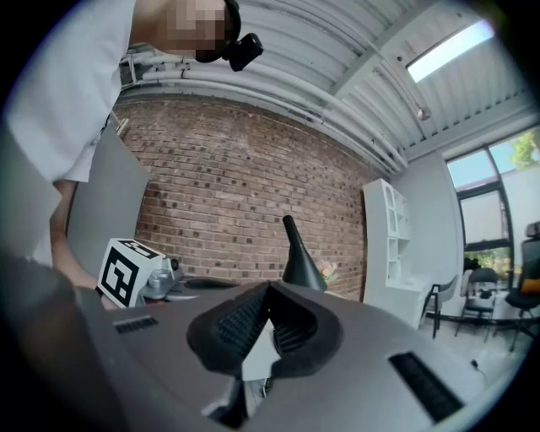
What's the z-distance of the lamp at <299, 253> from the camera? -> 1.4 feet
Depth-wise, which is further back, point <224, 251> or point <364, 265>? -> Point <364, 265>
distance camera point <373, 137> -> 4.5 feet
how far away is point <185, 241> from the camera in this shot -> 2.4 feet
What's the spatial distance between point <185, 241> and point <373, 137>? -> 8.1 feet
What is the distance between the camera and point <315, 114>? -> 4.0 feet
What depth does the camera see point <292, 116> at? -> 4.2 feet
